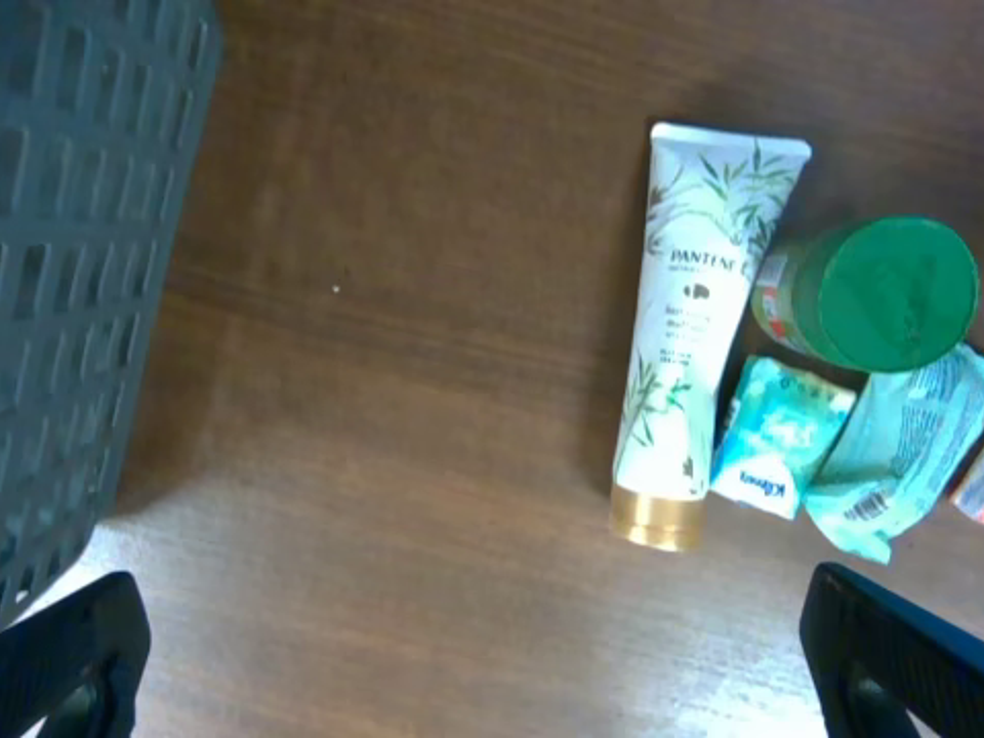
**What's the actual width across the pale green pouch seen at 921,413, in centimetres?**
It's about 5.7cm across.

